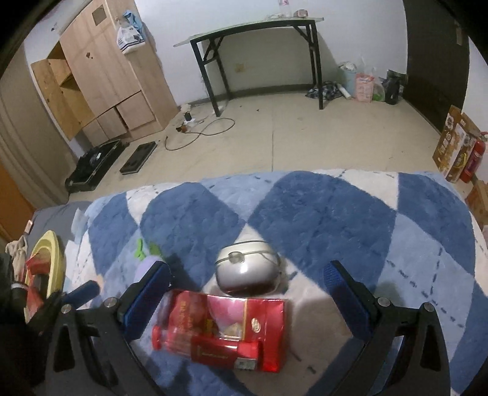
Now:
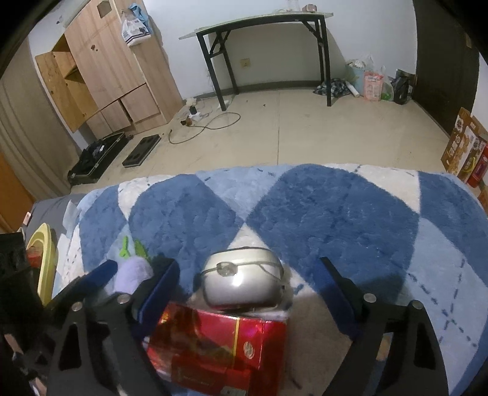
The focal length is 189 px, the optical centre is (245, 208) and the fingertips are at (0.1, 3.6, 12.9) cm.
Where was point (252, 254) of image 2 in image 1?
[255, 245]
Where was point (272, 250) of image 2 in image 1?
[270, 244]
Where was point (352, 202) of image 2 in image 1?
[336, 202]
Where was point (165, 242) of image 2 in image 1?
[177, 242]
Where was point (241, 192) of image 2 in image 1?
[242, 197]
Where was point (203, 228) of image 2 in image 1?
[211, 228]
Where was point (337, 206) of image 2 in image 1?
[323, 207]
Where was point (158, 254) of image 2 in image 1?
[171, 253]
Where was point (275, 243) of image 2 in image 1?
[272, 239]
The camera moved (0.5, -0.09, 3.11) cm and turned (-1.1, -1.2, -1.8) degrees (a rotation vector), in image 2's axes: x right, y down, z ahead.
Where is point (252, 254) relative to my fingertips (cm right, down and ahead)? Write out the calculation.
Match in image 1: (255, 245)
Lens distortion: small
With the camera's turn undone = (255, 245) rotated by (1.1, 1.2, 1.8) degrees = (258, 242)
Shift in y = 242 - 254 = -12 px
Pixels from centre = 242 - 208 = 34 px
Depth = (focal length × move down - pixels from centre × move ahead) / shift = (189 × (-0.09) - 34 × 3.11) / (-12) = (-17.01 - 105.74) / (-12) = -122.75 / (-12) = 10.2 cm
Right of the camera = (x - centre x) × depth / focal length = (252 - 245) × 10.2 / 189 = 0.4 cm
Down from the camera = (y - centre y) × depth / focal length = (254 - 208) × 10.2 / 189 = 2.5 cm
From the fingertips = (right, down, depth) - fingertips = (0.4, 2.5, 10.2) - (0.1, 3.6, 12.9) = (0.3, -1.1, -2.7) cm
Would the fingertips close on that exact spot? maybe
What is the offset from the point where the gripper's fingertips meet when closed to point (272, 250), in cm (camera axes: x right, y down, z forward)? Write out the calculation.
Match in image 1: (270, 244)
Lens distortion: small
With the camera's turn undone = (270, 244) rotated by (1.1, 1.2, 1.8) degrees = (273, 241)
Shift in y = 241 - 250 = -9 px, too small to triangulate
Depth ≈ 13.9 cm
Right of the camera = (x - centre x) × depth / focal length = (272 - 245) × 13.9 / 189 = 2.0 cm
Down from the camera = (y - centre y) × depth / focal length = (250 - 208) × 13.9 / 189 = 3.1 cm
From the fingertips = (right, down, depth) - fingertips = (2.0, 3.1, 13.9) - (0.1, 3.6, 12.9) = (1.9, -0.5, 1.0) cm
Would the fingertips close on that exact spot? maybe
